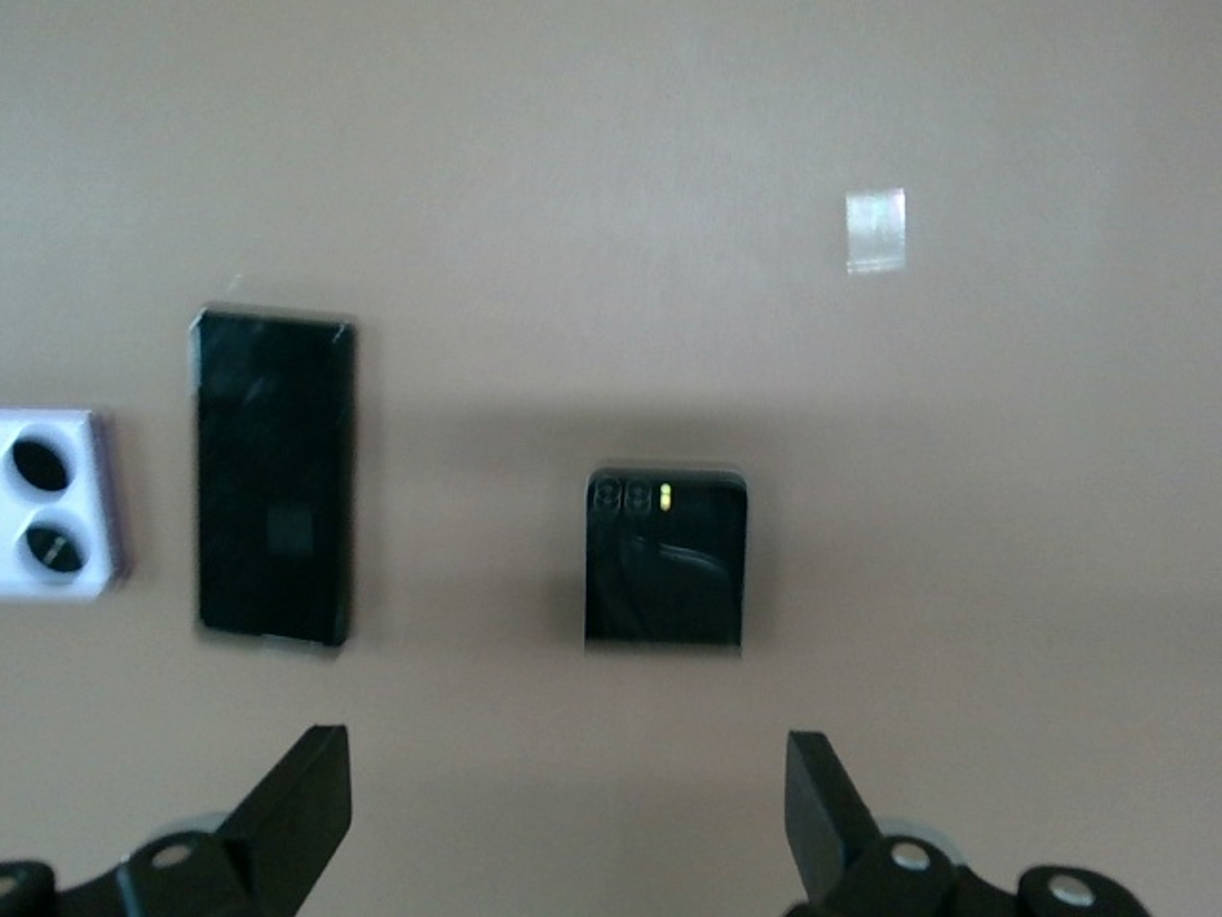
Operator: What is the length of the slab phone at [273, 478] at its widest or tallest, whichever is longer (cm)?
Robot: about 15.1 cm
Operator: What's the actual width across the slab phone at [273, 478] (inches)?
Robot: about 2.8 in
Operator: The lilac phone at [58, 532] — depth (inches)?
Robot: about 13.5 in
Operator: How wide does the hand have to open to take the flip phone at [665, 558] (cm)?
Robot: about 6.9 cm
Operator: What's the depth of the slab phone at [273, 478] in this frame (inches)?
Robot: about 13.1 in
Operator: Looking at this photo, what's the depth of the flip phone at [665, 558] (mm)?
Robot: about 321 mm
